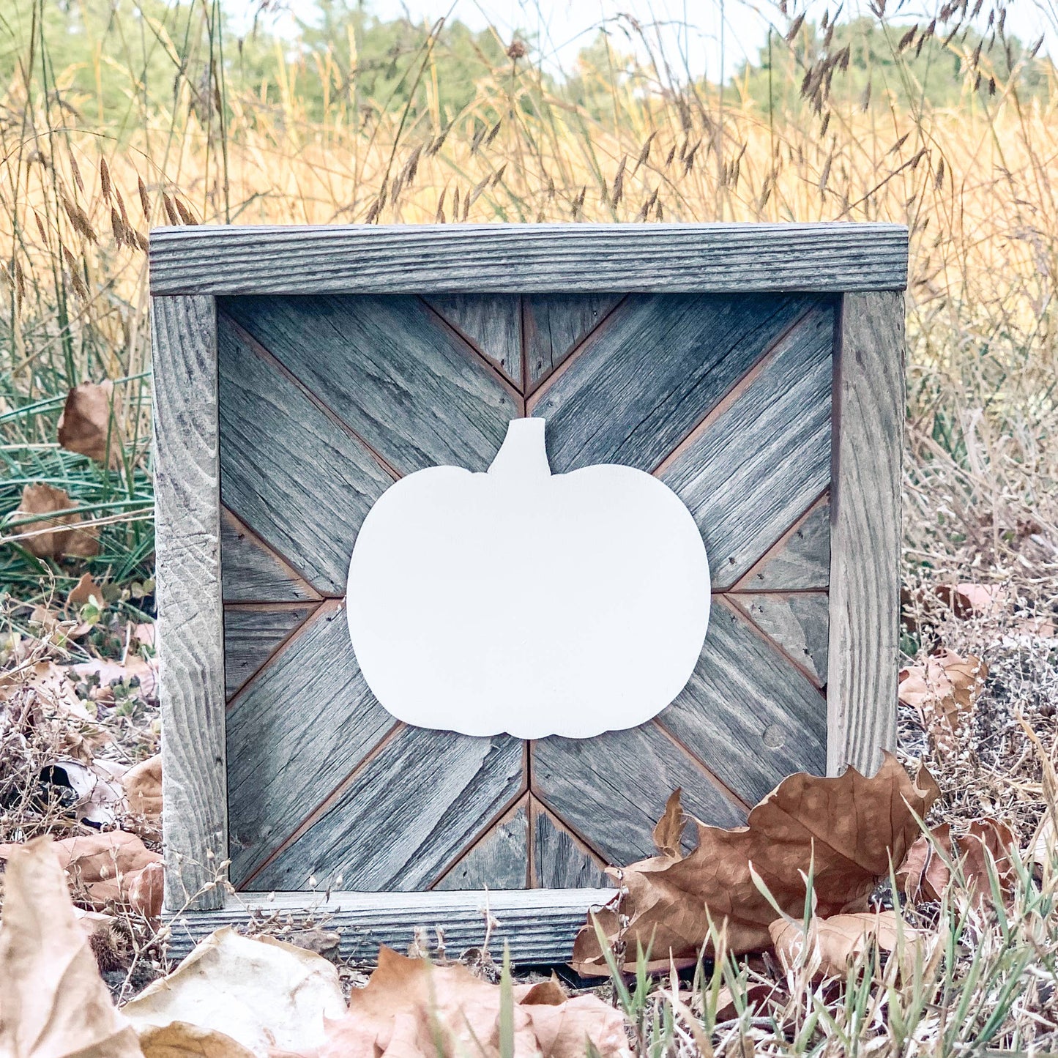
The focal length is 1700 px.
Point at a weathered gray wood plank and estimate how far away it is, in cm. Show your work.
Location: (526, 261)
Opposite edges: (150, 261), (907, 261)
Size in the image = 907 - 150 = 757 px
Real size: about 31.2 cm
Depth = focal length * real size / size in the image = 1700 * 31.2 / 757 = 70.1 cm
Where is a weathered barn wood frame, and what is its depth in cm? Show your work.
Location: (499, 271)
Opposite edges: (161, 646), (901, 308)
Size in the image = sqrt((901 - 161)^2 + (646 - 308)^2) = 814 px
Real size: about 34.0 cm
Depth = focal length * real size / size in the image = 1700 * 34.0 / 814 = 71.0 cm
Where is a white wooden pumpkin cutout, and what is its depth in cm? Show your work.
Location: (527, 596)
Opposite edges: (346, 599), (708, 592)
Size in the image = sqrt((708 - 346)^2 + (599 - 592)^2) = 362 px
Real size: about 15.6 cm
Depth = focal length * real size / size in the image = 1700 * 15.6 / 362 = 73.3 cm
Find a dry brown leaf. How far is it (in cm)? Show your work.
Location: (779, 858)
Opposite edges: (572, 960), (937, 788)
Size in the image = sqrt((937 - 572)^2 + (960 - 788)^2) = 403 px
Real size: about 16.6 cm
Depth = focal length * real size / size in the image = 1700 * 16.6 / 403 = 70.0 cm
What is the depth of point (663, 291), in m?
0.71
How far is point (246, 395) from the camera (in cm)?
71.9
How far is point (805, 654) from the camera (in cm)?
75.0
